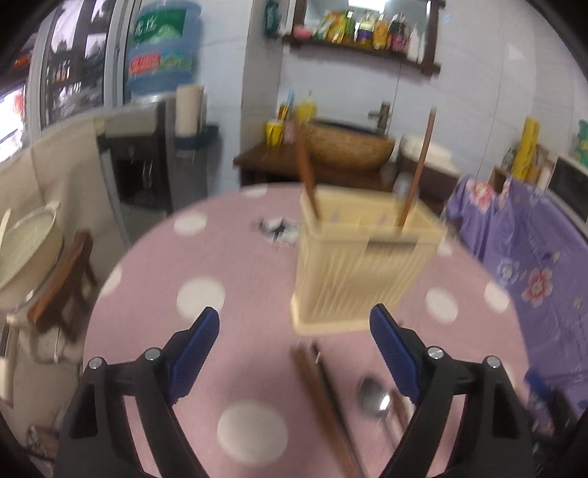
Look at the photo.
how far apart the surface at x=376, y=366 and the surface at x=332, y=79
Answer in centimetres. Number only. 118.0
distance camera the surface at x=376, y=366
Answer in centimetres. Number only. 23.7
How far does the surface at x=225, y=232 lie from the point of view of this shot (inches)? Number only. 16.3
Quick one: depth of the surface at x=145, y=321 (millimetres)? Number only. 242
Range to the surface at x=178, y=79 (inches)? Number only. 21.7
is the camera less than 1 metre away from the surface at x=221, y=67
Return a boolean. True
